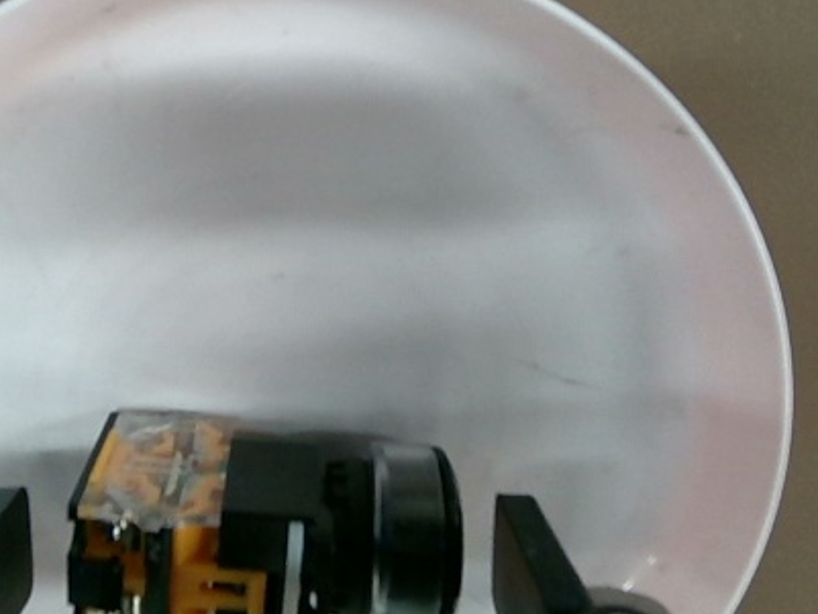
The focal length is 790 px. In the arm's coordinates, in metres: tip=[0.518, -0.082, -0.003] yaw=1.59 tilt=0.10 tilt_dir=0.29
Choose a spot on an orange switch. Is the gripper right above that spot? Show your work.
Orange switch: pixel (256, 533)
Where the gripper would land: (269, 513)
Gap right in the picture ≈ -0.001 m
Gap up in the picture ≈ 0.017 m (measured parallel to the ground, though from here the point appears below the landing spot)
Picture right, in the arm's axes = (cos(yaw), sin(yaw)) = (cos(1.59), sin(1.59)) = (-0.019, 1.000)
Picture up, in the arm's axes = (-sin(yaw), cos(yaw)) = (-1.000, -0.019)
Move = gap right · picture right + gap up · picture up = -0.001 · (-0.019, 1.000) + 0.017 · (-1.000, -0.019) = (-0.017, -0.001) m
Target = tip + move = (0.518, -0.082) + (-0.017, -0.001) = (0.501, -0.083) m
Length of the move = √((-0.017)² + (-0.001)²) = 0.017 m
Lined up (within 0.02 m)? 0.017 < 0.02, so yes
